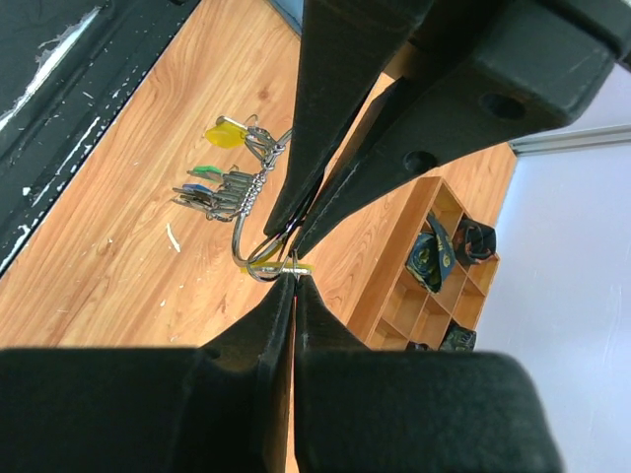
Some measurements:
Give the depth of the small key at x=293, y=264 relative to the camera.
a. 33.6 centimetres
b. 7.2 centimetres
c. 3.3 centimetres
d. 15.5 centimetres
d
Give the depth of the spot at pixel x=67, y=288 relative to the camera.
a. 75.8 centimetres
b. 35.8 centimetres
b
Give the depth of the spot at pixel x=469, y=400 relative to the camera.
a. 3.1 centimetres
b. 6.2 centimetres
a
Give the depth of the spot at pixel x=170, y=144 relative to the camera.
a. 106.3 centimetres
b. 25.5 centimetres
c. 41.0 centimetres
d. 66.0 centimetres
c
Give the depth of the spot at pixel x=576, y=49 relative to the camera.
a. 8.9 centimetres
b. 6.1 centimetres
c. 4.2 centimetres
b
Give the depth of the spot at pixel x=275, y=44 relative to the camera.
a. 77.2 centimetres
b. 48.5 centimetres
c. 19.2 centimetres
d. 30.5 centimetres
b
